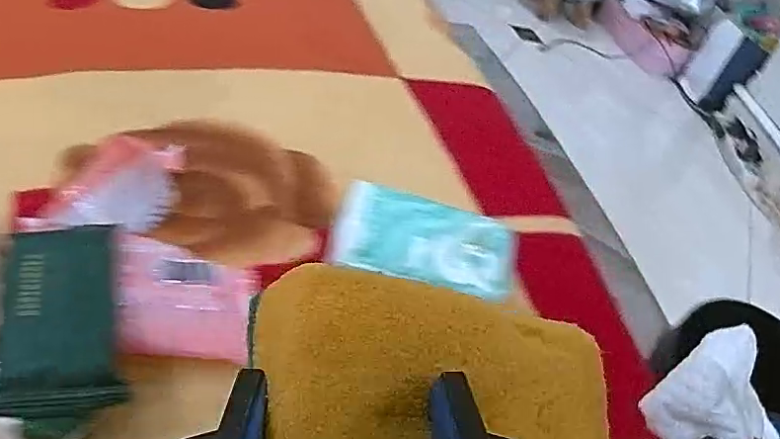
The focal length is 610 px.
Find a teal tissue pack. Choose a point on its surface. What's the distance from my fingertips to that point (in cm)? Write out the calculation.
Where the fingertips would meet: at (349, 404), depth ≈ 13.1 cm
Teal tissue pack: at (422, 239), depth ≈ 26.6 cm
Ahead = object depth − fingertip depth = 26.6 − 13.1 = 13.5 cm
Right of the fingertips ≈ 3.2 cm
Down from the fingertips ≈ -3.7 cm
Straight-line distance = √(ahead² + right² + down²) = √(13.5² + 3.2² + (-3.7)²) = 14.4 cm
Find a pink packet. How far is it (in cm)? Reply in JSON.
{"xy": [181, 291], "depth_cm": 23.8}
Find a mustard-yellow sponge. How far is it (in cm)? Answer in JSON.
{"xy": [417, 378], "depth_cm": 12.5}
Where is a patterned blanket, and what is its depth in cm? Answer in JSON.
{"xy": [181, 54], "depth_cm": 35.7}
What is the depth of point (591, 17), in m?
1.881
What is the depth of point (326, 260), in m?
0.283
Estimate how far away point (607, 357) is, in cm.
28.6
